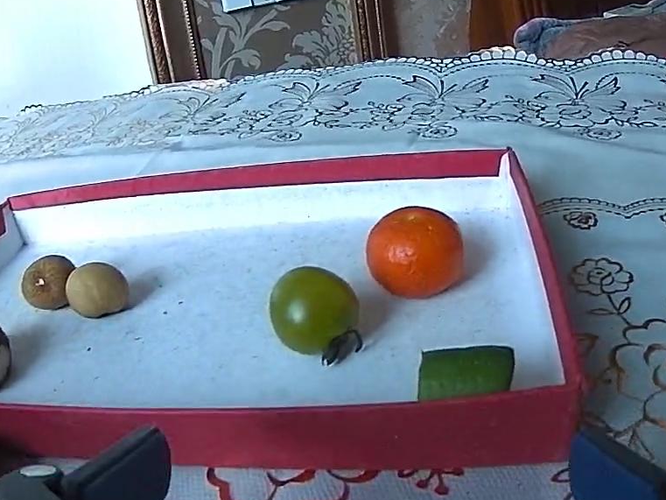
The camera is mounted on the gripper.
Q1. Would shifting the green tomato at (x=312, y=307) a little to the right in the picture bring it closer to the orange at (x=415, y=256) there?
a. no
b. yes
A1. b

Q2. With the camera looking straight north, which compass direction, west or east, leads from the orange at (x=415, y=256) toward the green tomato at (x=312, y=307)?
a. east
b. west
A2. b

